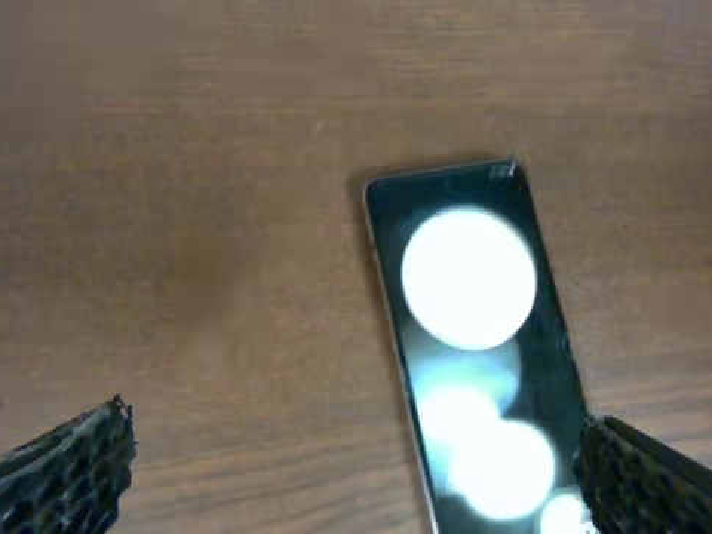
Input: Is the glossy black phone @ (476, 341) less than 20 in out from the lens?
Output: yes
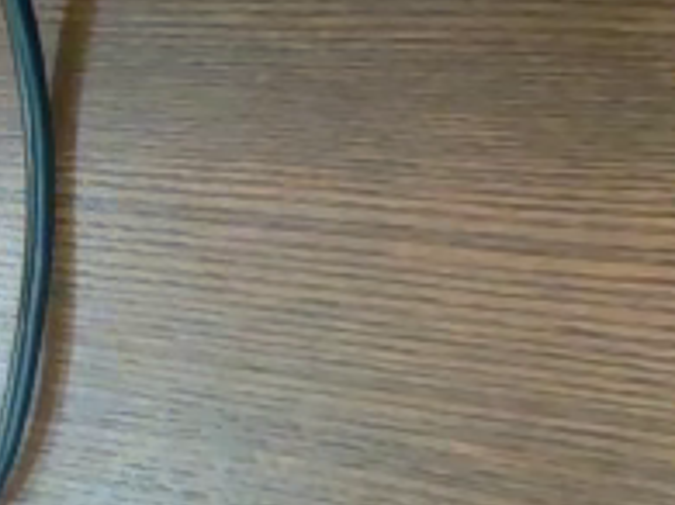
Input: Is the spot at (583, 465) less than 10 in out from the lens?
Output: yes
